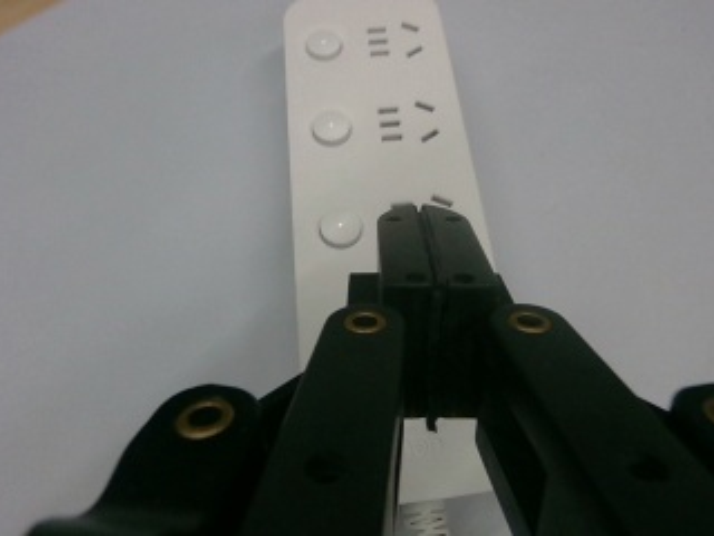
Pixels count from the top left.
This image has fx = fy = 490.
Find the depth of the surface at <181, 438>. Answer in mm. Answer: The camera is 59 millimeters from the surface at <181, 438>.
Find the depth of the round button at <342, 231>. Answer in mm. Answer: The camera is 169 millimeters from the round button at <342, 231>.
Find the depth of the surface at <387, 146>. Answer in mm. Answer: The camera is 184 millimeters from the surface at <387, 146>.
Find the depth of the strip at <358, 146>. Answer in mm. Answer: The camera is 184 millimeters from the strip at <358, 146>.
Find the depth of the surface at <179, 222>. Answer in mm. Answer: The camera is 209 millimeters from the surface at <179, 222>.
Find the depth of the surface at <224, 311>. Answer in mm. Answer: The camera is 193 millimeters from the surface at <224, 311>.
